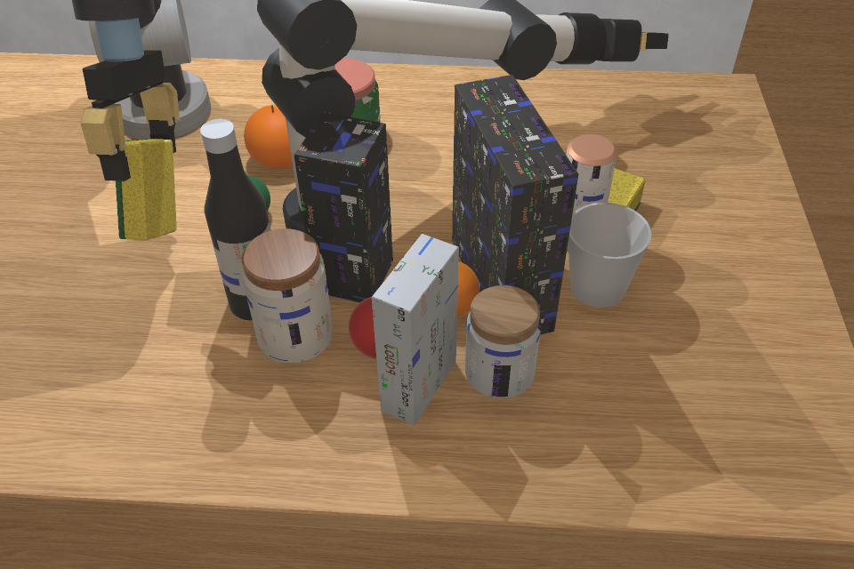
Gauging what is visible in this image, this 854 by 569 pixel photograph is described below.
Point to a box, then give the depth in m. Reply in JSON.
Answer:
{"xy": [511, 193], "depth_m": 0.745}

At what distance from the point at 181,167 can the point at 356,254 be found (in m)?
0.351

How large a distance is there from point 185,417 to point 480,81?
44.2 cm

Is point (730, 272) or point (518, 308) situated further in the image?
point (730, 272)

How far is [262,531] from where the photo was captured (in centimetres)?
171.9

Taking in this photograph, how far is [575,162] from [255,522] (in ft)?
1.588

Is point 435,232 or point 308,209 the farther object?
point 435,232

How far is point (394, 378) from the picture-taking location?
782mm

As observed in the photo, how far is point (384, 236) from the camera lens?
92.1 cm

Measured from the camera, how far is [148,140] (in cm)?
89.6

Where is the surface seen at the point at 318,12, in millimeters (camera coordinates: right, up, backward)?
(-101, 254, -789)

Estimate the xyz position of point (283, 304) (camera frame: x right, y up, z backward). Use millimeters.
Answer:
(-136, -19, -805)

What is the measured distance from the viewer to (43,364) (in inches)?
34.59

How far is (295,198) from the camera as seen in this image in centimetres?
100.2

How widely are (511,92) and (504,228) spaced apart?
145 mm

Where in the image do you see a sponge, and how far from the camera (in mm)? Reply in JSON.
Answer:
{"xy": [147, 191], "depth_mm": 882}

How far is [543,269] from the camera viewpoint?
82.6 cm

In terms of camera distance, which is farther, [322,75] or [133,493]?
[322,75]

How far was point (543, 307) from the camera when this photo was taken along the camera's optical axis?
0.867 meters
